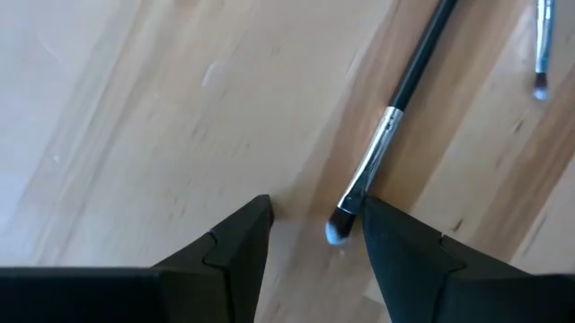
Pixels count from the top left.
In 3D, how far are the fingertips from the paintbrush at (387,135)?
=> 1.5 inches
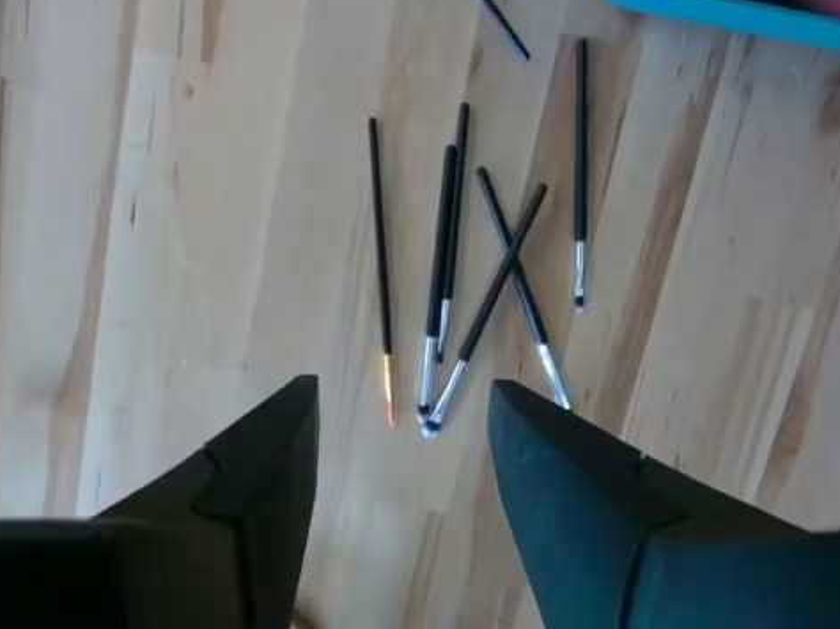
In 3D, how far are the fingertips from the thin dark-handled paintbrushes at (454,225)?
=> 8.6 inches
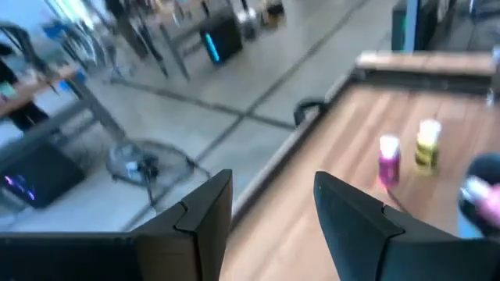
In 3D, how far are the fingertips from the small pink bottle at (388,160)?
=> 15.1 inches
